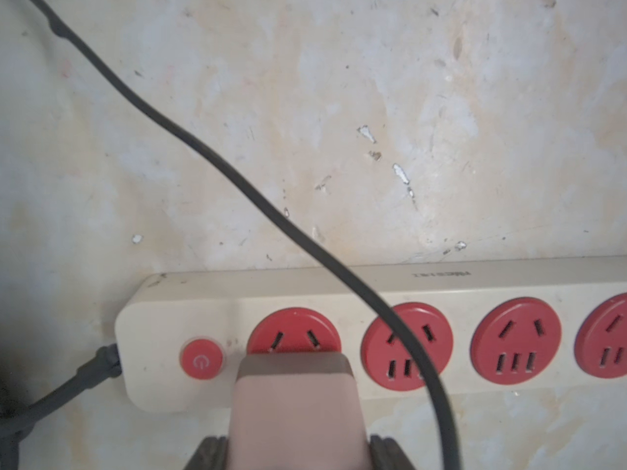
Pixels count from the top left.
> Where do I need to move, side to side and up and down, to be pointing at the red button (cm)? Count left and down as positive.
+3.2, -0.1
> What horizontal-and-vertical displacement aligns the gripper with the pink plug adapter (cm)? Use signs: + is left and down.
-0.3, -1.2
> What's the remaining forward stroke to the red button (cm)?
3.0
